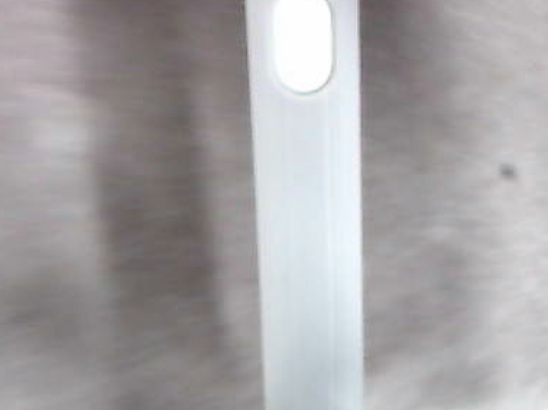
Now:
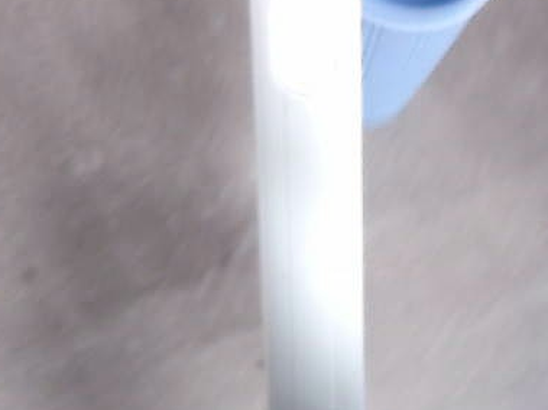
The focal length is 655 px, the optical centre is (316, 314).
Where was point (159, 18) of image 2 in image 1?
out of view
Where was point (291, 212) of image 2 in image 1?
moved
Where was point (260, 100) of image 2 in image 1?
moved
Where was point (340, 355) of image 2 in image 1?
moved
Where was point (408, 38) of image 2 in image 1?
out of view
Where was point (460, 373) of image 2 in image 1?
out of view
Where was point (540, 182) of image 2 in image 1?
out of view
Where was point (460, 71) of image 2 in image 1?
out of view
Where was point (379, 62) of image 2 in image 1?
out of view
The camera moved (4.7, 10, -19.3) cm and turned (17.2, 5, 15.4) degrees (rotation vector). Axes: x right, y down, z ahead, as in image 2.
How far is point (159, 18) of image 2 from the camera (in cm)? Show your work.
Same point in image 1: out of view, so can't triangulate
Depth by eye ≈ 36.3 cm
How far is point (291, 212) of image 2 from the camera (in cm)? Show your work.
Same point in image 1: it moved, so can't triangulate
Depth by eye ≈ 10.8 cm
